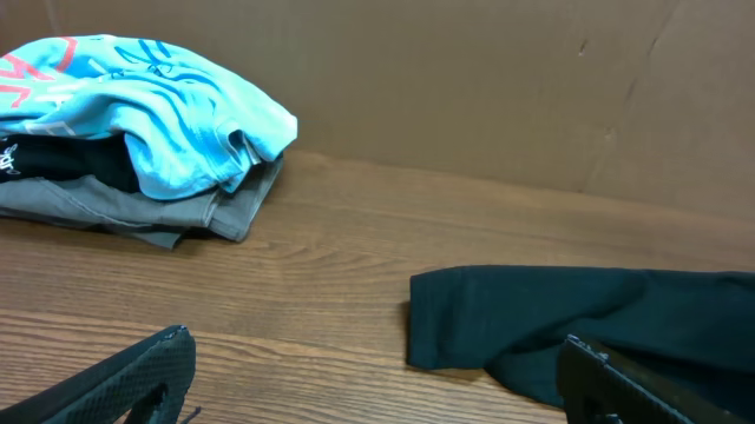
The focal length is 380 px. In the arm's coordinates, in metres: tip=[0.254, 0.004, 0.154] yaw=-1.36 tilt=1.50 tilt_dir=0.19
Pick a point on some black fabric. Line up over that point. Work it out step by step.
Black fabric: pixel (497, 313)
Going straight down, the gripper lands: below the picture
Gap right in the picture ≈ 0.120 m
Gap up in the picture ≈ 0.159 m
Picture right, in the arm's axes = (cos(yaw), sin(yaw)) = (cos(-1.36), sin(-1.36)) = (0.209, -0.978)
Picture up, in the arm's axes = (-sin(yaw), cos(yaw)) = (0.978, 0.209)
Move = gap right * picture right + gap up * picture up = 0.120 * (0.209, -0.978) + 0.159 * (0.978, 0.209) = (0.181, -0.084) m
Goal = tip + move = (0.254, 0.004) + (0.181, -0.084) = (0.435, -0.080) m
Length of the move = sqrt(0.181^2 + (-0.084)^2) = 0.200 m
Lined up before the move (within 0.02 m)? 0.200 >= 0.02, so no
